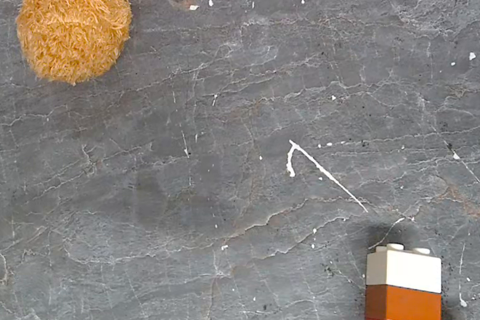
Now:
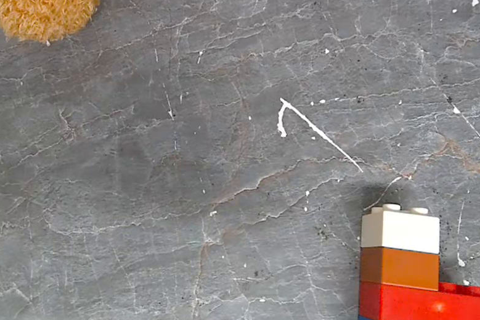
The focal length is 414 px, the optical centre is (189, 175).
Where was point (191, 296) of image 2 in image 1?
out of view
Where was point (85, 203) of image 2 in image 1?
[103, 233]
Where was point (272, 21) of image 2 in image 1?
[282, 69]
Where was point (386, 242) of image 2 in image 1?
[390, 280]
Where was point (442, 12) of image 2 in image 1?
[441, 64]
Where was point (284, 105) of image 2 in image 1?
[293, 146]
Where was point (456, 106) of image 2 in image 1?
[456, 153]
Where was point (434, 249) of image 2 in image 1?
[436, 288]
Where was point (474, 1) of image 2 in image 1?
[471, 55]
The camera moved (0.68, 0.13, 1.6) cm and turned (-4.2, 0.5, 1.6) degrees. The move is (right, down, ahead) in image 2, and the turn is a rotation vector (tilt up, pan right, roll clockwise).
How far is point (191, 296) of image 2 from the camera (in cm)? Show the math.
Match in image 1: out of view, so can't triangulate
Depth ≈ 25.9 cm
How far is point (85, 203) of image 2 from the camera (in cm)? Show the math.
Match in image 1: (103, 233)
Lens distortion: small
Corrected for the turn = (103, 233) rotated by (4.2, -0.5, -1.6) degrees = (101, 205)
Parallax in x = 101 - 85 = 16 px
Pixels from centre = 101 - 189 = -88 px
Depth = (focal length × move right - pixels from centre × move ahead) / parallax = (414 × 0.68 - (-88) × 1.6) / 16 = (281.52 - (-140.8)) / 16 = 422.32 / 16 = 26.4 cm
